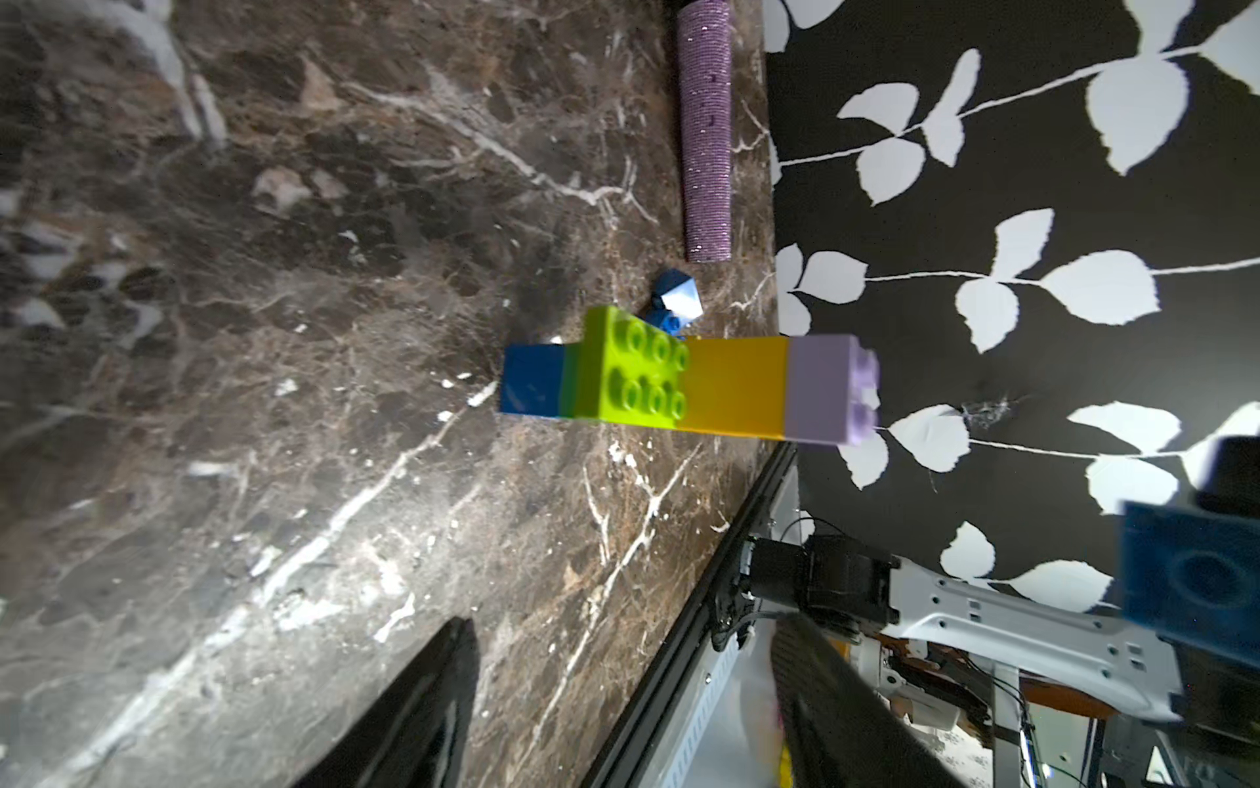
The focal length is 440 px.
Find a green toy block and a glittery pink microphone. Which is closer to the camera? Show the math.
Green toy block: at (632, 359), depth ~ 13.6 cm
Glittery pink microphone: at (715, 61), depth ~ 34.3 cm
Comparison: 13.6 < 34.3
Closer: green toy block
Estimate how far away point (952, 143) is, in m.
0.566
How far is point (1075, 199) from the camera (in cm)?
52.1
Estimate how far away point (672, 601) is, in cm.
38.6
